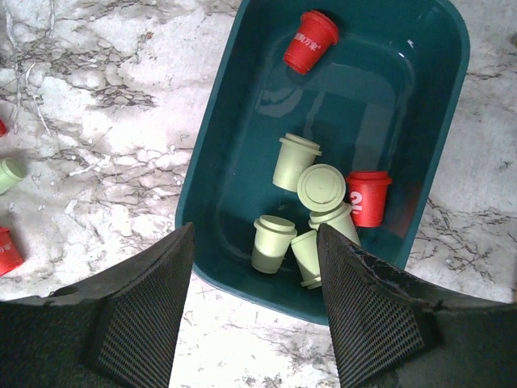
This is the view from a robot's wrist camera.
[request] How far laterally do the gripper fingers have to travel to be aligned with the basket @ (211, 162) (inches)? Count right as positive.
[reply] -1.3
[request] In the direction the fingers point, how far is the basket @ (211, 162) ahead of the jaws (inches)?
[reply] 4.0
